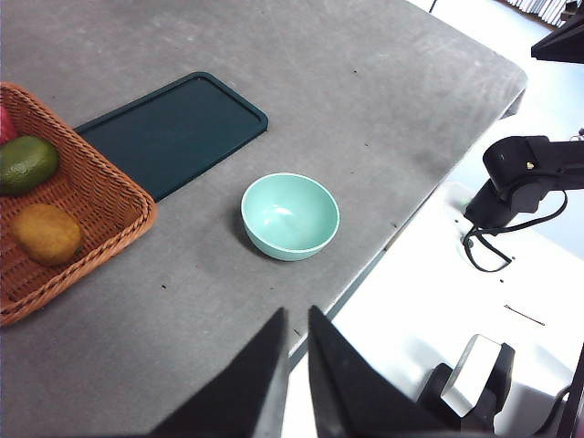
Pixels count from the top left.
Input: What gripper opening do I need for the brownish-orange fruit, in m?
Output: approximately 0.069 m
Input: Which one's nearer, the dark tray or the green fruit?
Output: the green fruit
